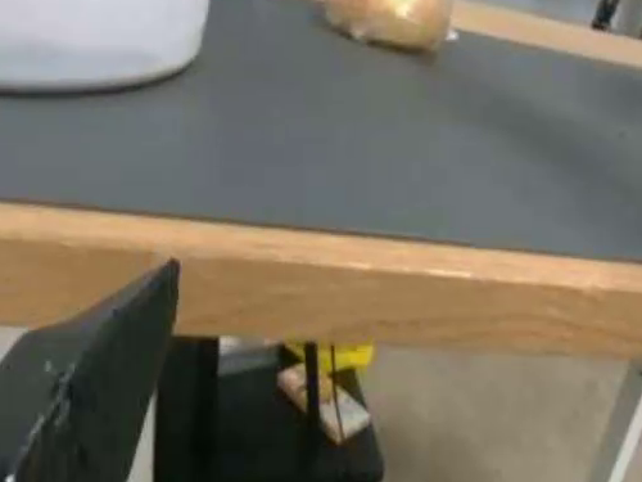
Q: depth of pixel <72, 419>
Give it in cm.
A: 9.2 centimetres
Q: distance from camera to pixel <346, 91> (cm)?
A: 34.5 centimetres
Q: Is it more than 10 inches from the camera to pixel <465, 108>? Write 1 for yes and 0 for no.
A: 1
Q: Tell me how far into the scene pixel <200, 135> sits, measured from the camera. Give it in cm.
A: 25.6 centimetres
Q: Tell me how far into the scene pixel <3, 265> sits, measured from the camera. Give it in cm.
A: 18.6 centimetres
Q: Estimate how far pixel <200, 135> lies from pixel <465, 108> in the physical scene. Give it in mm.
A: 174 millimetres
